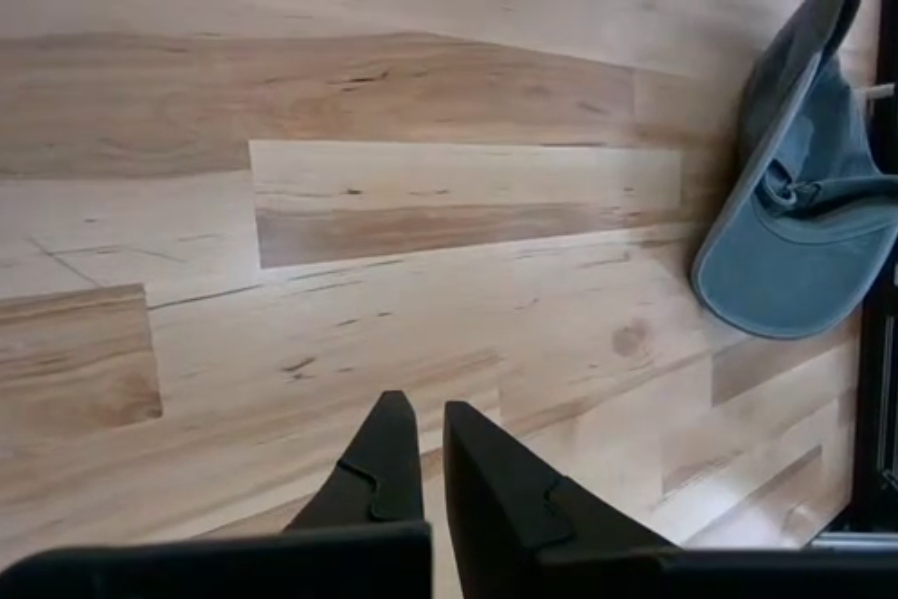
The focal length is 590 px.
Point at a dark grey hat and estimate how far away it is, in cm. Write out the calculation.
Location: (817, 213)
Edge pixels: (740, 115), (889, 251)
Size in pixels = sqrt((889 - 740)^2 + (251 - 115)^2) = 202 px
Real size: about 14.3 cm
Depth = focal length * real size / size in pixels = 590 * 14.3 / 202 = 41.8 cm
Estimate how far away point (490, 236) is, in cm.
28.2
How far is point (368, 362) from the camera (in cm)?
24.9
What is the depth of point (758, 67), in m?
0.406
